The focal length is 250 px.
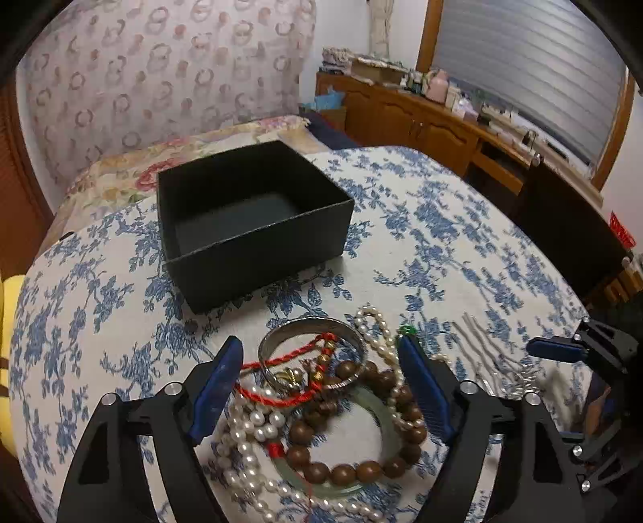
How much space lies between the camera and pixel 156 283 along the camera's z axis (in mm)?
172

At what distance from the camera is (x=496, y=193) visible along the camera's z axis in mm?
1125

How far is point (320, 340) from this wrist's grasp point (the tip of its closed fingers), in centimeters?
2.3

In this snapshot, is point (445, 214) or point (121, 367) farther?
point (445, 214)

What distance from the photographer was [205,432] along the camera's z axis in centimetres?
6.3

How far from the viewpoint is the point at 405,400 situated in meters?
0.127

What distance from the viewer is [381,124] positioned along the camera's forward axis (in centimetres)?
140.8

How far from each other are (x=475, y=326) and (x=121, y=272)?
31.7 cm

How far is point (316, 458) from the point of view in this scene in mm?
111

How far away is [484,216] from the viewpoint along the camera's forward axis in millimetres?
287

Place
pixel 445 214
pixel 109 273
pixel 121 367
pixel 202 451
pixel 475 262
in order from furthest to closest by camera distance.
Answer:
1. pixel 445 214
2. pixel 475 262
3. pixel 109 273
4. pixel 121 367
5. pixel 202 451

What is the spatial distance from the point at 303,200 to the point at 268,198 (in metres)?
0.048

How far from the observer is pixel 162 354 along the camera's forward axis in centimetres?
13.8

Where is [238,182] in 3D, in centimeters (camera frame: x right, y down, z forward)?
(-8.4, -9.3, 22.8)

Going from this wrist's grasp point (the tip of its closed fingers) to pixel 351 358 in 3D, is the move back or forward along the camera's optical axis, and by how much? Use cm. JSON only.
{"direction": "forward", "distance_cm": 2.3}

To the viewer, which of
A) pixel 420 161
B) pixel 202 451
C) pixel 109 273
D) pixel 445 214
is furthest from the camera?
pixel 420 161

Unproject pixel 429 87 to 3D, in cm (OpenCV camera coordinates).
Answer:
(71.4, -123.1, 117.1)

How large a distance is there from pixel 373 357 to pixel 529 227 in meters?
0.778

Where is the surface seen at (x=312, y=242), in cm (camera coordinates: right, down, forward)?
(-0.6, -2.2, 16.9)

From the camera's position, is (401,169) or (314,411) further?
(401,169)

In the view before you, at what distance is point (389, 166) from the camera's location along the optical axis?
0.337 m

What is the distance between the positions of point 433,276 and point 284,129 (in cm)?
117.8

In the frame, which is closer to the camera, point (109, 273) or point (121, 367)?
point (121, 367)

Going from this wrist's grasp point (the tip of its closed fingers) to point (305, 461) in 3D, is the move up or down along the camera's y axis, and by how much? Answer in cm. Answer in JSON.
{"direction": "down", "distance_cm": 6.4}

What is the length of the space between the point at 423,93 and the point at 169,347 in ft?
6.244

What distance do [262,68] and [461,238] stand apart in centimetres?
203.8

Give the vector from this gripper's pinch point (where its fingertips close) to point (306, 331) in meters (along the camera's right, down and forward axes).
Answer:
(-0.009, 0.003, 0.030)
